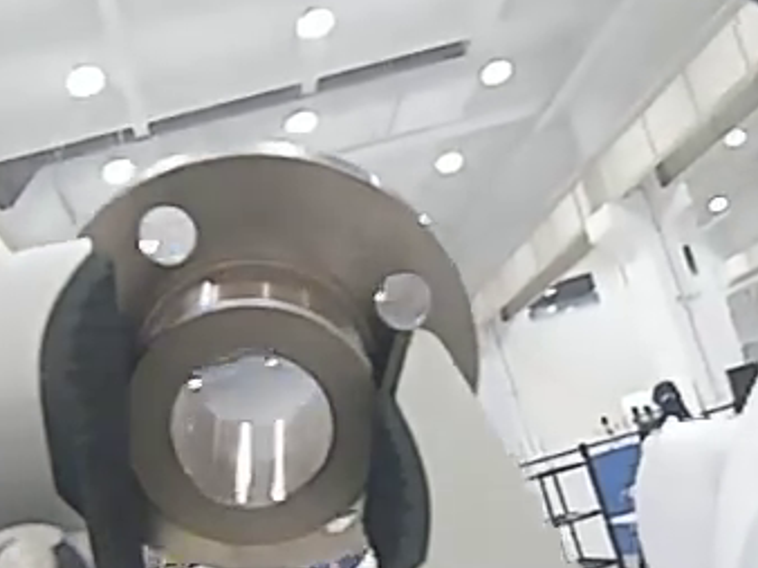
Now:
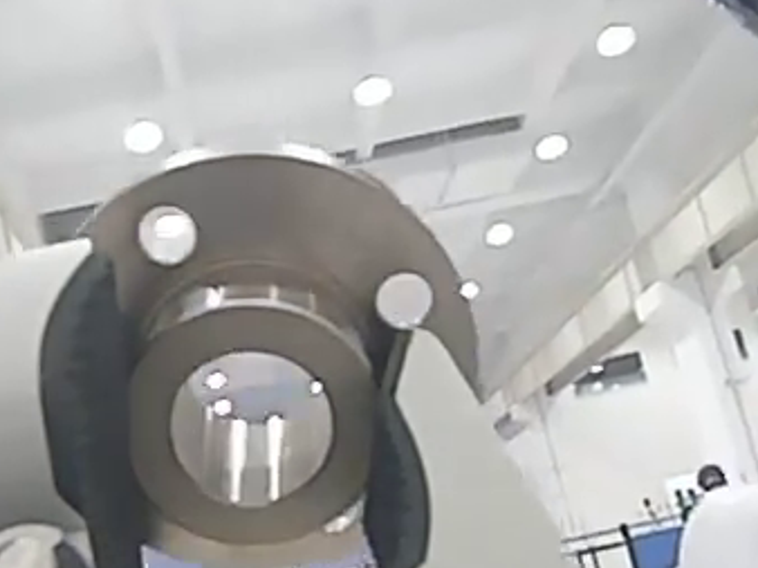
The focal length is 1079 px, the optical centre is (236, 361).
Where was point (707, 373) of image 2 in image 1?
[659, 291]
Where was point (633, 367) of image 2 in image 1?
[585, 288]
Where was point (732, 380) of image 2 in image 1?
[683, 296]
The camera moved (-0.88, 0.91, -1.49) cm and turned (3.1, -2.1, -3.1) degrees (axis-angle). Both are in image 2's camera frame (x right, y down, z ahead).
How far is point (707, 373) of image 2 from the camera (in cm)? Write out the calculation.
Match in image 1: (659, 291)
Lens distortion: small
Corrected for the turn = (659, 291) rotated by (-3.1, 2.1, 3.1) degrees = (706, 373)
Parallax in x = 706 - 707 = -1 px, too small to triangulate
Depth by eye ~ 756.8 cm
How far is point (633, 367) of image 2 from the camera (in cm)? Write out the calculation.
Match in image 1: (585, 288)
Lens distortion: small
Corrected for the turn = (585, 288) rotated by (-3.1, 2.1, 3.1) degrees = (630, 366)
Parallax in x = 630 - 633 = -3 px, too small to triangulate
Depth by eye ~ 775.3 cm
